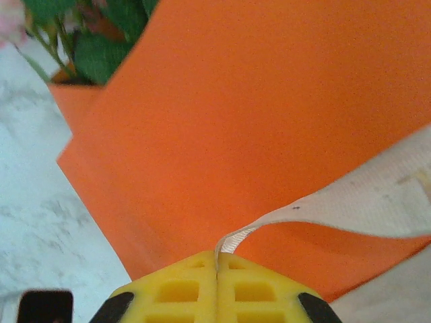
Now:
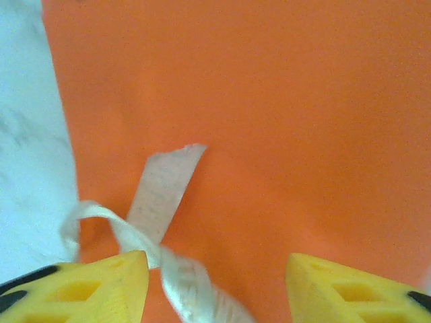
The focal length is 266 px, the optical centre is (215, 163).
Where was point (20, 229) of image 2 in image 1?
hidden
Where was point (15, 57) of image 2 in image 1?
[49, 146]
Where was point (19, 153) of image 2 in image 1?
[85, 233]
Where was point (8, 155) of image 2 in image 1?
[76, 237]
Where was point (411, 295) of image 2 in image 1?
on the gripper
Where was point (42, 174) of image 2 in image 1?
[112, 248]
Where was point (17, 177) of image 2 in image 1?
[92, 255]
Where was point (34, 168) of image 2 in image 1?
[103, 244]
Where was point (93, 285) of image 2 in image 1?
on the gripper
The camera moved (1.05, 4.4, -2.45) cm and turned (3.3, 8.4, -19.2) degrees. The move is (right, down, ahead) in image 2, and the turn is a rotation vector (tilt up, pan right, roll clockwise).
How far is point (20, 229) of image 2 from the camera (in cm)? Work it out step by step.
Same point in image 1: hidden, so can't triangulate
Depth by eye ≈ 28.7 cm
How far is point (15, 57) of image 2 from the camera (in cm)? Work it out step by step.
Same point in image 1: (49, 146)
Lens distortion: small
With the camera's turn undone = (49, 146) rotated by (-3.3, -8.4, 19.2) degrees = (6, 94)
Shift in y = 94 - 57 = 37 px
Pixels from centre = 94 - 163 = -69 px
Depth = (focal length × move down - pixels from centre × move ahead) / shift = (266 × 4.4 - (-69) × (-2.45)) / 37 = (1170.4 - 169.05) / 37 = 1001.35 / 37 = 27.1 cm
